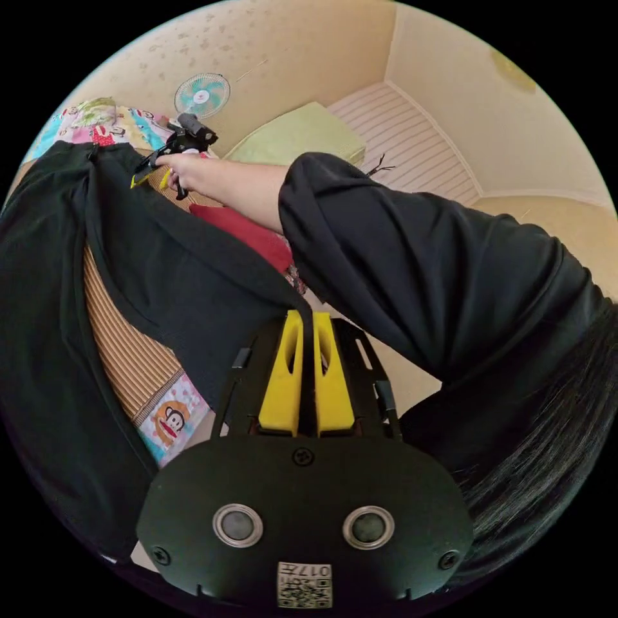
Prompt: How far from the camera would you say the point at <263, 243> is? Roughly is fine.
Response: 60 centimeters

